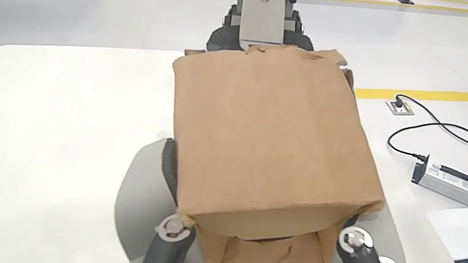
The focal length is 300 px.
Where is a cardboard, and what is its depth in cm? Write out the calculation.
Pixel: (276, 159)
Endpoints: (178, 173), (373, 159)
Apparent size = √((373 - 178)² + (173 - 159)²) = 196 px
Physical size ≈ 6.6 cm
Distance from the camera = focal length × physical size / apparent size = 300 × 6.6 / 196 = 10.1 cm
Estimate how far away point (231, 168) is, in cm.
9.8
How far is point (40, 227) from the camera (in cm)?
26.3
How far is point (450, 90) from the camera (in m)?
1.789
